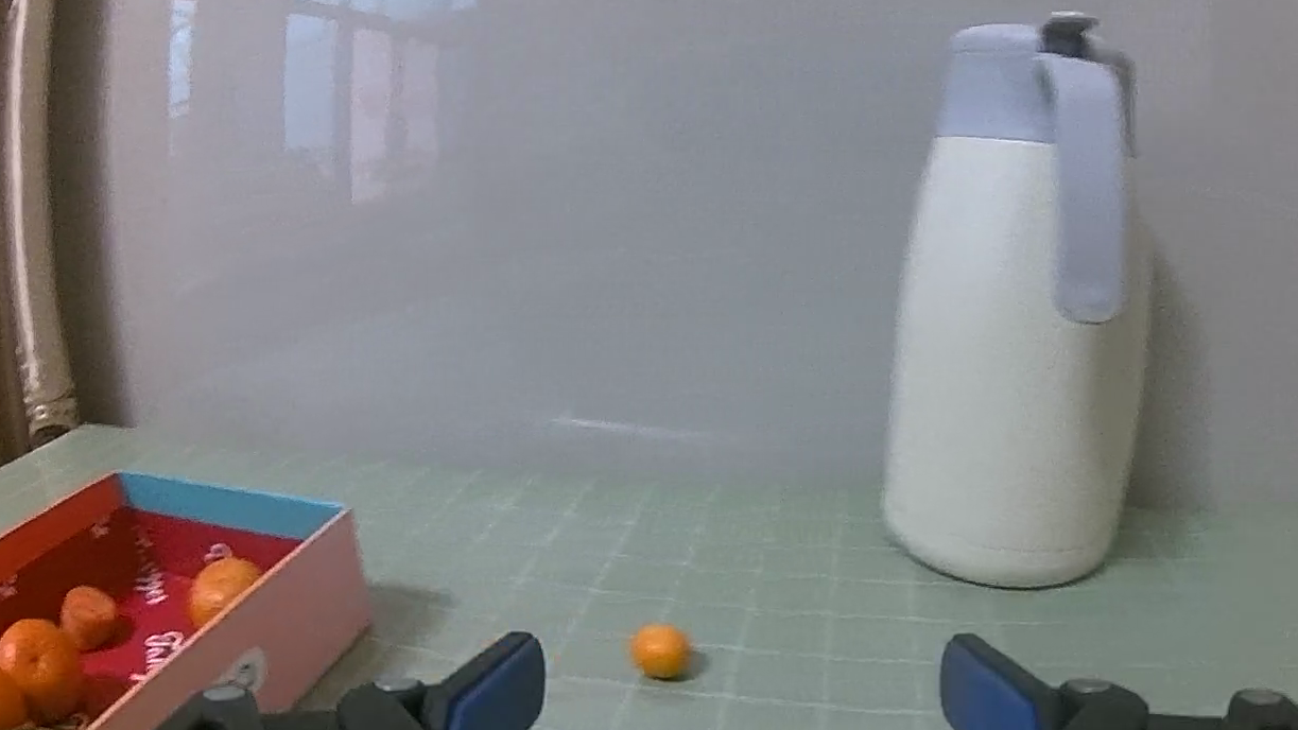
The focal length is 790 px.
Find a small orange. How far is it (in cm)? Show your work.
Position in the image: (661, 652)
Endpoints: (628, 653), (694, 653)
Apparent size = 694 - 628 = 66 px
Real size ≈ 2.5 cm
Distance from the camera = focal length * real size / apparent size = 790 * 2.5 / 66 = 29.9 cm
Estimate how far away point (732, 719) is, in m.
0.28
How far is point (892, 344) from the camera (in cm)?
45.8
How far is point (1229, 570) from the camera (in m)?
0.37
